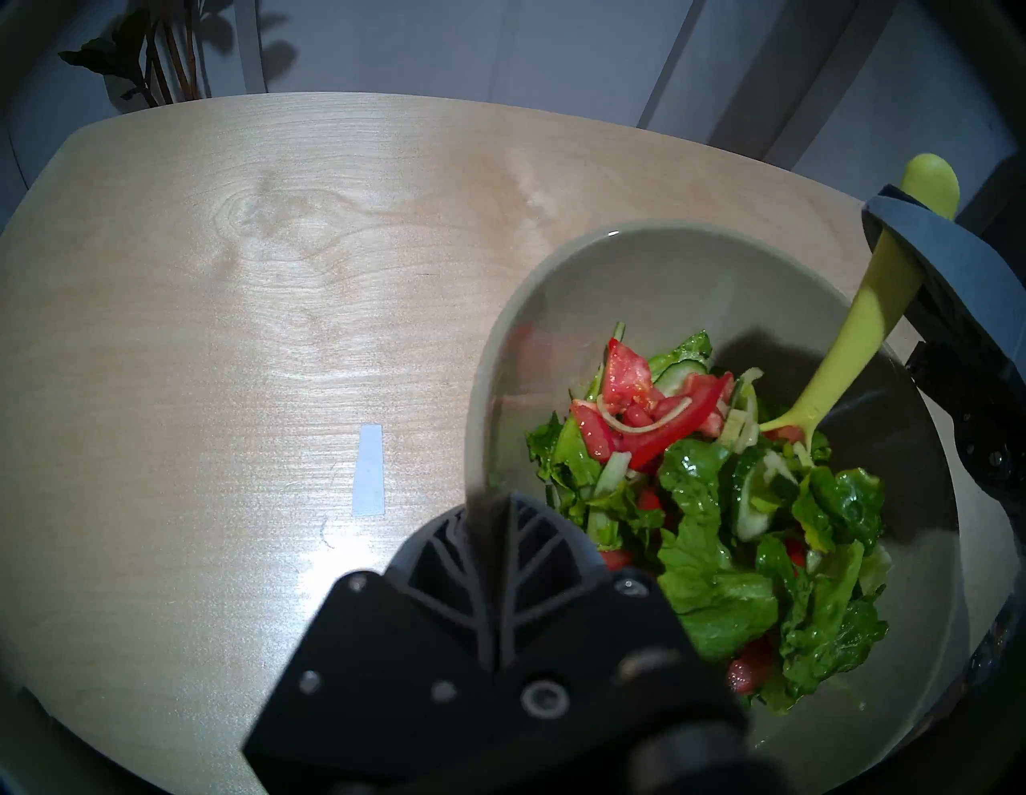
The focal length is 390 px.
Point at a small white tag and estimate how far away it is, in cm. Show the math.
Location: (368, 481)
Edges: (368, 424), (368, 516)
Size in the image = 516 − 424 = 92 px
Real size ≈ 4.6 cm
Distance from the camera = focal length × real size ÷ size in the image = 390 × 4.6 ÷ 92 = 19.5 cm
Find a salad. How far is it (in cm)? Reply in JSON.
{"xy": [650, 457], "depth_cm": 14.8}
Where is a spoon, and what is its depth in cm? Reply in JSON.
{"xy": [871, 329], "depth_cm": 12.6}
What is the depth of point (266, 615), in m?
0.149
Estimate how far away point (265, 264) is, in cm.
22.9
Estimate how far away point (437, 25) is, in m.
1.039
